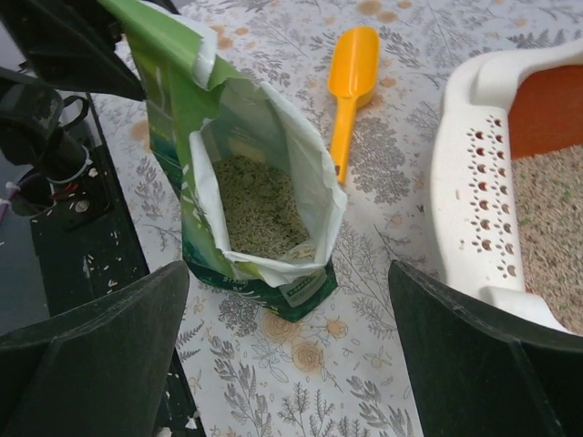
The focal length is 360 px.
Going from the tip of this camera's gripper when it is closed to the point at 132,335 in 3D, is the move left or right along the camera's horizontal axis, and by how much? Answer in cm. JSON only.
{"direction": "left", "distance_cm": 4.2}

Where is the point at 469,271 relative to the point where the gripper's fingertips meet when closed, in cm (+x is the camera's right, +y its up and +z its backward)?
(12.1, -1.4, -9.1)

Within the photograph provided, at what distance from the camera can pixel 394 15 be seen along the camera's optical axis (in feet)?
1.805

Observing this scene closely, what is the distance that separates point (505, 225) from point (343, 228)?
170mm

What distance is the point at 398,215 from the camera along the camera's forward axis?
0.392 m

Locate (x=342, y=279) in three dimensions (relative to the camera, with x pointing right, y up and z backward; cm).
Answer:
(5.2, -5.9, -37.0)

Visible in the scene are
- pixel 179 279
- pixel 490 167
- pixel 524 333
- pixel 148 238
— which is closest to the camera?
pixel 524 333

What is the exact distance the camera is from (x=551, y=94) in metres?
0.310

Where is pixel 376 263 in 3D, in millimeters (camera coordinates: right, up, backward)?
(88, -43, -371)

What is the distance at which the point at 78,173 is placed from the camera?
486 mm

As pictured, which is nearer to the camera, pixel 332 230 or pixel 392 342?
pixel 332 230

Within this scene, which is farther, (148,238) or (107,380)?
(148,238)

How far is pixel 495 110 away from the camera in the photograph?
0.296 metres

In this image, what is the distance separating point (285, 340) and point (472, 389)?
286mm

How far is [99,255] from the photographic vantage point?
438 mm

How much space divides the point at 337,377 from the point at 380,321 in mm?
66

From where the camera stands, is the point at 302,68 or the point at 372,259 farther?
the point at 302,68

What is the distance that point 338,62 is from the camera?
45.0 cm

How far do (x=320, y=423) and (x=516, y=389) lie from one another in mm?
289

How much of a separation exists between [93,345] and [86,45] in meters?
0.201

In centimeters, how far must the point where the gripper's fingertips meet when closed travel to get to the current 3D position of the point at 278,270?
3.2

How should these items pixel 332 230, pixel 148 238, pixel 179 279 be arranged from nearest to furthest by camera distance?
pixel 179 279 < pixel 332 230 < pixel 148 238

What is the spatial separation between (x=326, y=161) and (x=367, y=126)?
0.972ft

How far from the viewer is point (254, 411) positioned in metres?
0.326

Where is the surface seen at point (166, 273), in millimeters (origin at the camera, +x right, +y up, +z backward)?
(-44, -18, -125)

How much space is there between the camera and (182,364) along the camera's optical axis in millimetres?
357

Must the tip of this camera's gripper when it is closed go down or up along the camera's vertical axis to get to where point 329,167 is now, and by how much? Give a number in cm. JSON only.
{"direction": "up", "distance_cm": 4.7}
